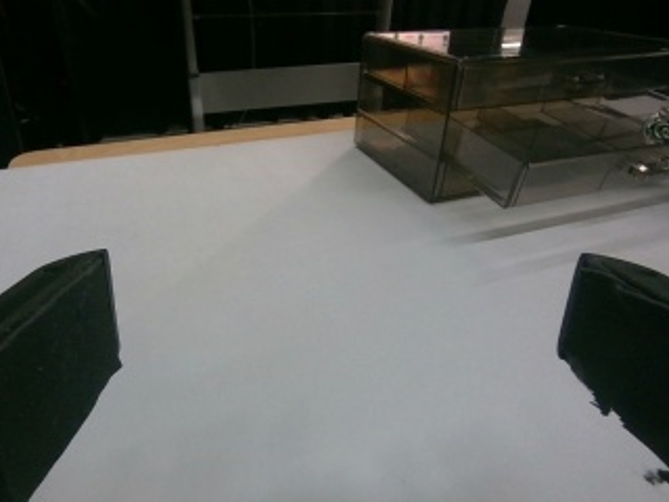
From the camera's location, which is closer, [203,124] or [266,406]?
[266,406]

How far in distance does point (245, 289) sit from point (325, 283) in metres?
0.047

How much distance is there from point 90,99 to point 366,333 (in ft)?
5.272

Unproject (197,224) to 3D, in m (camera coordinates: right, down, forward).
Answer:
(-0.100, -0.019, 0.322)

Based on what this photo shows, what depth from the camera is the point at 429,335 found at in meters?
0.242

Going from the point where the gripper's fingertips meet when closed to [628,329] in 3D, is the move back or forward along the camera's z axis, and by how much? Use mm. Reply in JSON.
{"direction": "back", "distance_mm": 39}

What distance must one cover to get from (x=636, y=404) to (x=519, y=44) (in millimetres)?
455

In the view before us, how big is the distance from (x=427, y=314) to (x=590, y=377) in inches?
6.77

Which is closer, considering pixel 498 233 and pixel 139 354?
pixel 139 354

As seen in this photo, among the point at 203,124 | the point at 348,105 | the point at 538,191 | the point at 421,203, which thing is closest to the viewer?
the point at 538,191

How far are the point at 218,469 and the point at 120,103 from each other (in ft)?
5.445

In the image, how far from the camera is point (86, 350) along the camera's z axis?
75 millimetres

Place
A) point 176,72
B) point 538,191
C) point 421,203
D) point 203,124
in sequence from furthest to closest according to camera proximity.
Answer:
1. point 203,124
2. point 176,72
3. point 421,203
4. point 538,191

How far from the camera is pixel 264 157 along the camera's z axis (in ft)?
1.399

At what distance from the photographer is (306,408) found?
0.198 meters

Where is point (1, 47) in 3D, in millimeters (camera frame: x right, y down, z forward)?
(-817, -501, 1037)

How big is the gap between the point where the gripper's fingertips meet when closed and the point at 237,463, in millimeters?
105

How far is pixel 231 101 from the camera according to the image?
1.766 meters

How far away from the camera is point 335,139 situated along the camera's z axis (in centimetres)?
47.3

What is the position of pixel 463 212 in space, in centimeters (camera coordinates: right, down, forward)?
(9.7, -2.9, 35.5)

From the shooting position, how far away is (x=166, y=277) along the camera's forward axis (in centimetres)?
27.0

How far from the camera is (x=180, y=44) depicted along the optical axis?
1.540 metres

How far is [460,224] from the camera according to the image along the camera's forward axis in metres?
0.338

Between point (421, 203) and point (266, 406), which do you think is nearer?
point (266, 406)

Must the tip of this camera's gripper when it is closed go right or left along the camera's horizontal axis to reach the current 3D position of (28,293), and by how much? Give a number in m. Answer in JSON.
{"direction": "left", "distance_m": 0.048}

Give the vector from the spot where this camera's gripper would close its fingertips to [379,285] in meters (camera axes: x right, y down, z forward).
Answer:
(0.027, 0.013, 0.160)

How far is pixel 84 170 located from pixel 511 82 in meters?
0.360
